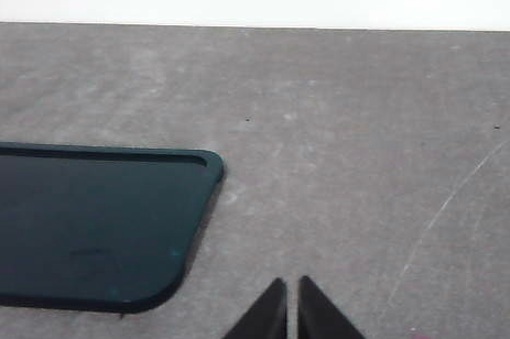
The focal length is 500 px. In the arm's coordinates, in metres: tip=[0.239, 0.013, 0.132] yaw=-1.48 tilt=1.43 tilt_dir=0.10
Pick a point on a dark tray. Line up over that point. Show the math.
Dark tray: pixel (62, 226)
Going straight down, the gripper lands: below the image
Error right in the image ≈ -0.156 m
Error up in the image ≈ 0.175 m
Image right, in the arm's axes = (cos(yaw), sin(yaw)) = (cos(-1.48), sin(-1.48)) = (0.091, -0.996)
Image up, in the arm's axes = (-sin(yaw), cos(yaw)) = (0.996, 0.091)
Move = error right × image right + error up × image up = -0.156 × (0.091, -0.996) + 0.175 × (0.996, 0.091) = (0.160, 0.171) m
New position = tip + move = (0.239, 0.013) + (0.160, 0.171) = (0.399, 0.184) m
Distance to move = √(0.160² + 0.171²) = 0.234 m
Already lined up (within 0.02 m)? 0.234 ≥ 0.02, so no
